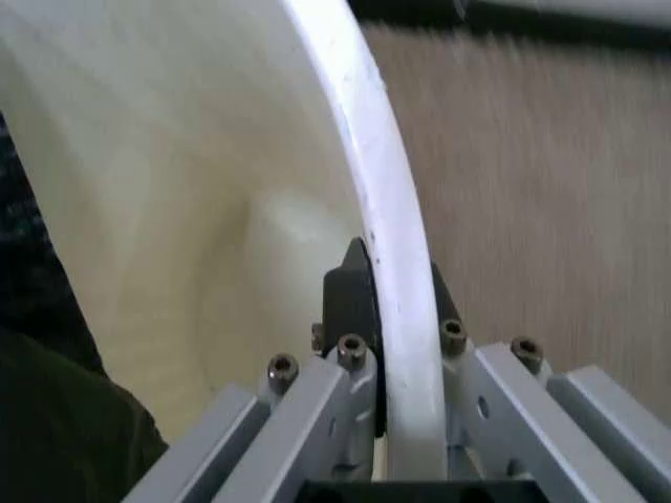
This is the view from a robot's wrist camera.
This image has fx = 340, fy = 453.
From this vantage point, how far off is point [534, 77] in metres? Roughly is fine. 0.41 m
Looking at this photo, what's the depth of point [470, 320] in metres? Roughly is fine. 0.39 m
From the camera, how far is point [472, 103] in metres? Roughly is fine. 0.42 m
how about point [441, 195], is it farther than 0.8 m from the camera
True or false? false
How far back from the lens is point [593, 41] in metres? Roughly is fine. 0.39 m
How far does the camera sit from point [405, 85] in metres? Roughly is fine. 0.43 m
